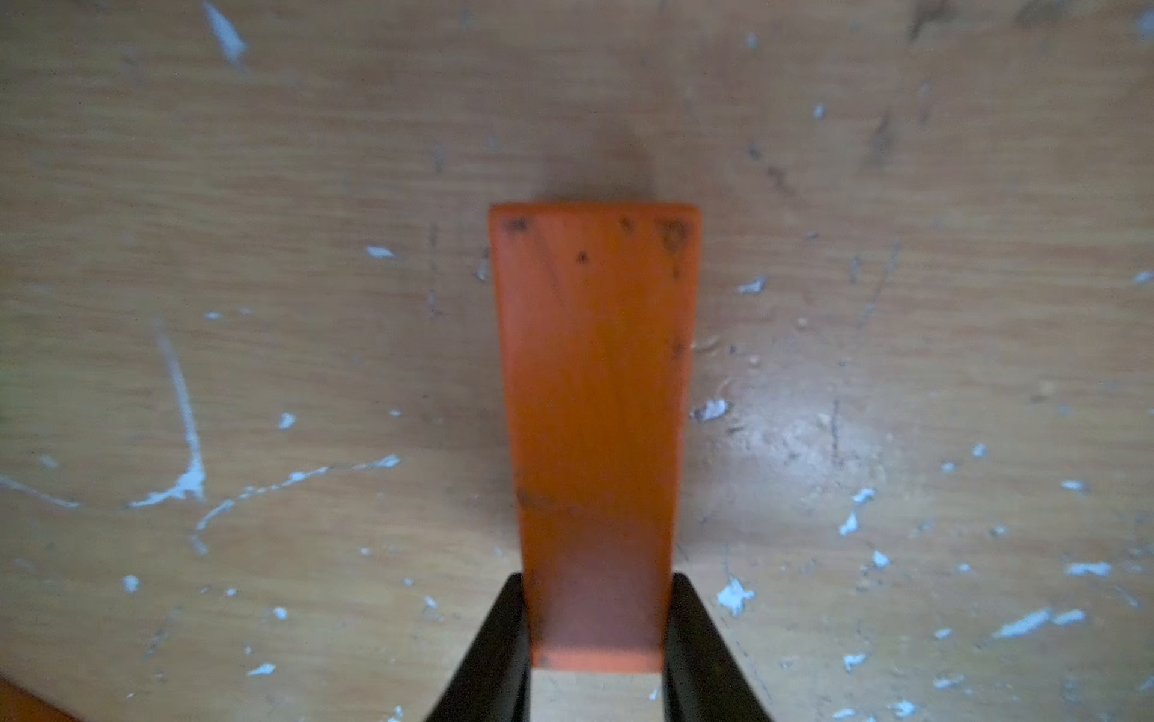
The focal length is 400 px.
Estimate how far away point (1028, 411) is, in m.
0.08
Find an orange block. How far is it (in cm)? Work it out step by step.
Location: (574, 319)
Edges: (511, 437), (683, 438)
Apparent size = √((683 - 511)² + (438 - 437)²) = 172 px
Physical size ≈ 2.9 cm
Distance from the camera = focal length × physical size / apparent size = 400 × 2.9 / 172 = 6.7 cm
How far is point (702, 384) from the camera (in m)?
0.08
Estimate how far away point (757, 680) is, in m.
0.12
